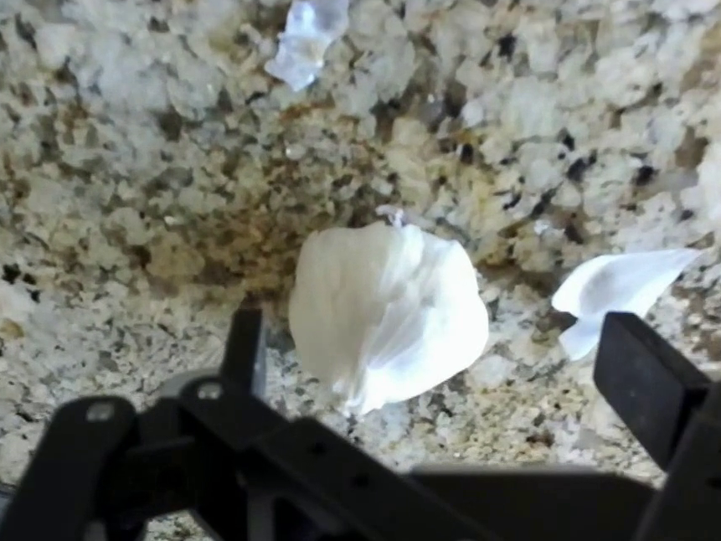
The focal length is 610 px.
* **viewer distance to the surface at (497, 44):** 172 mm
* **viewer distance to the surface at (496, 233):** 199 mm
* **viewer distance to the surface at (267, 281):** 206 mm
